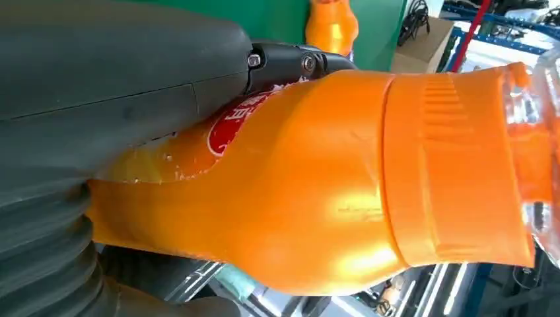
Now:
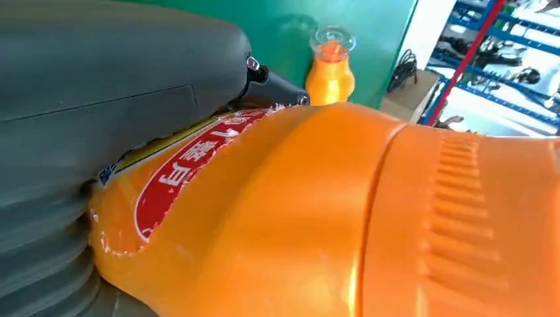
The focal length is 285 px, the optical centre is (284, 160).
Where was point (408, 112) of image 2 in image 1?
[422, 64]
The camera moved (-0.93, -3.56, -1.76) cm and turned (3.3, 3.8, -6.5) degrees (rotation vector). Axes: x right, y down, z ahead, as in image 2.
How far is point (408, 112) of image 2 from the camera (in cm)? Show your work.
Match in image 1: (422, 64)
Lens distortion: small
With the camera's turn undone = (422, 64) rotated by (-3.3, -3.8, 6.5) degrees = (406, 99)
Shift in y = 99 - 112 = -13 px
Pixels from centre = 99 - 160 = -61 px
Depth = (focal length · move down - pixels from centre · move ahead) / shift = (285 · (-3.56) - (-61) · (-1.76)) / (-13) = (-1014.6 - 107.36) / (-13) = -1121.96 / (-13) = 86.3 cm
